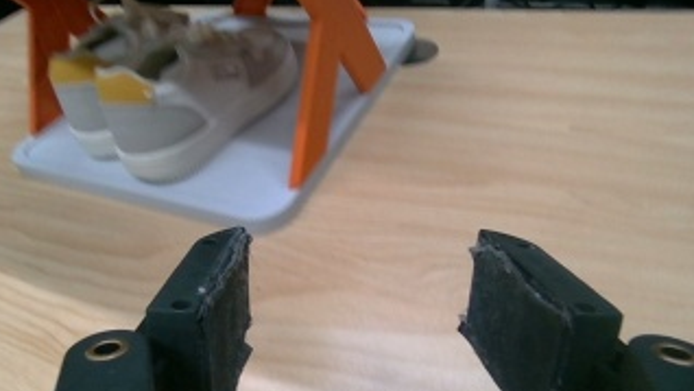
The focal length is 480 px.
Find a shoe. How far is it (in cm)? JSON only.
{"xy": [180, 97], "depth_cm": 27.3}
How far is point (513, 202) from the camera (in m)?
0.258
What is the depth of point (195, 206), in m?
0.280
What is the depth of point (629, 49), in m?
0.343
